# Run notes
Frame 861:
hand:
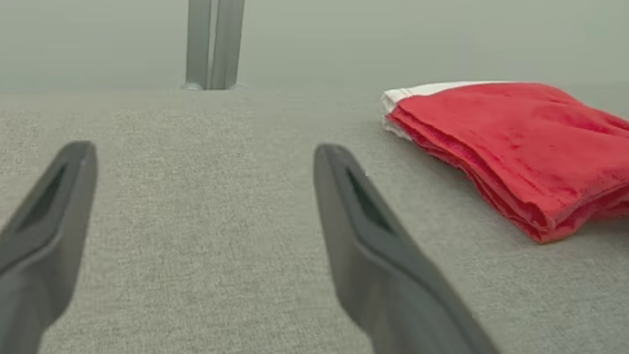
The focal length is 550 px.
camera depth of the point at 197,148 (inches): 14.8
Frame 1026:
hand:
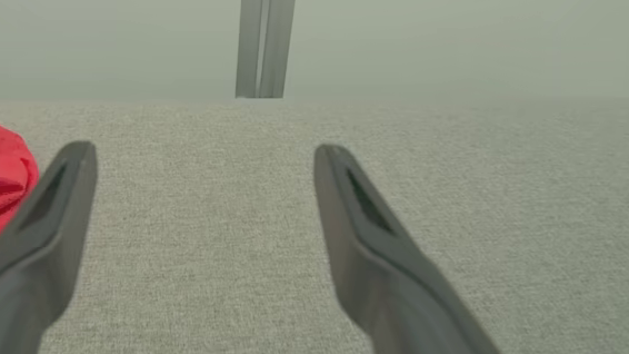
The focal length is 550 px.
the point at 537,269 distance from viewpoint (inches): 13.9
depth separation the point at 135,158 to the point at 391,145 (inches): 2.9
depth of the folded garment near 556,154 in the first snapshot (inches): 14.1
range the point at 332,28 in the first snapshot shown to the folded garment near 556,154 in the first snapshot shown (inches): 20.1
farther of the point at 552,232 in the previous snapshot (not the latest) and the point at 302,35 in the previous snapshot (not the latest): point at 302,35 in the previous snapshot (not the latest)
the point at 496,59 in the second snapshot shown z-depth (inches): 37.2
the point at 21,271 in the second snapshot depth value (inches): 2.7
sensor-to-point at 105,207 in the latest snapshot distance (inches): 13.0
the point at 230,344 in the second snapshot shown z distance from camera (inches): 10.5
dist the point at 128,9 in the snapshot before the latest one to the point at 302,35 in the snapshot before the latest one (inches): 10.1
